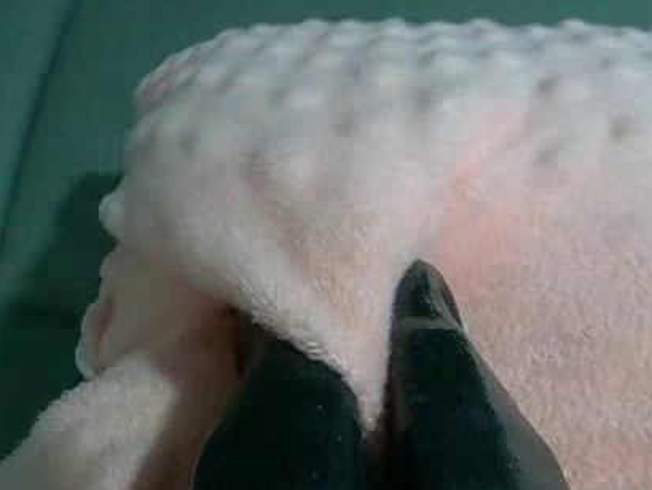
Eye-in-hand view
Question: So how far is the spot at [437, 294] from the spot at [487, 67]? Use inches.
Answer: approx. 2.7 in

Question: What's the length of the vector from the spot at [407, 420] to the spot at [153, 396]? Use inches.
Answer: approx. 1.4 in

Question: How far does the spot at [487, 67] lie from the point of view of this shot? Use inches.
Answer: approx. 5.1 in

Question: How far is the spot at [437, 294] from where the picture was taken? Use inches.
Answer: approx. 3.1 in

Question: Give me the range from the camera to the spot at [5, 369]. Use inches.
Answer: approx. 11.3 in

